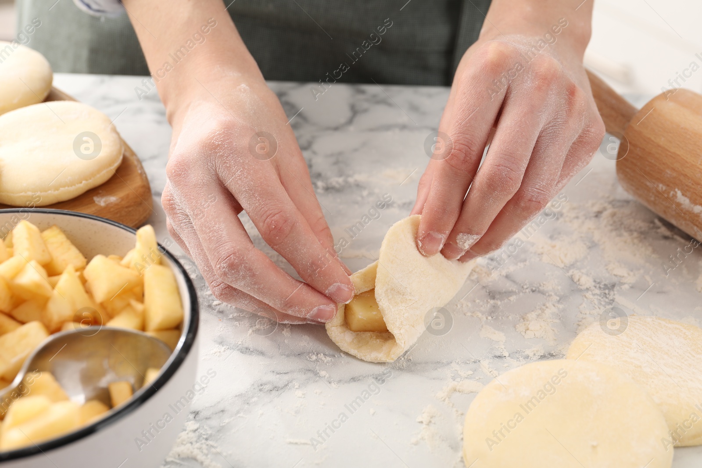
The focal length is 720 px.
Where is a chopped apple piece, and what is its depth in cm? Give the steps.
Location: (161, 299)
Edge pixels: (157, 264), (164, 329)
Size in the image = √((164 − 157)² + (329 − 264)²) = 65 px
True size ≈ 2.4 cm
Distance from the camera = focal length × true size / size in the image = 720 × 2.4 / 65 = 26.6 cm
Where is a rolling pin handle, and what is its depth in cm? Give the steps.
Location: (610, 105)
Edge pixels: (588, 70), (625, 127)
Size in the image = √((625 − 588)² + (127 − 70)²) = 68 px
True size ≈ 4.3 cm
Distance from the camera = focal length × true size / size in the image = 720 × 4.3 / 68 = 45.5 cm
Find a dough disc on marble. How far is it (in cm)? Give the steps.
Location: (399, 294)
Edge pixels: (356, 356), (420, 216)
Size in the image = √((420 − 356)² + (356 − 216)²) = 154 px
True size ≈ 7.3 cm
Distance from the camera = focal length × true size / size in the image = 720 × 7.3 / 154 = 34.1 cm
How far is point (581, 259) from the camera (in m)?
0.41
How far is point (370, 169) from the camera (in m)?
0.47
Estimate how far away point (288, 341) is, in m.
0.34
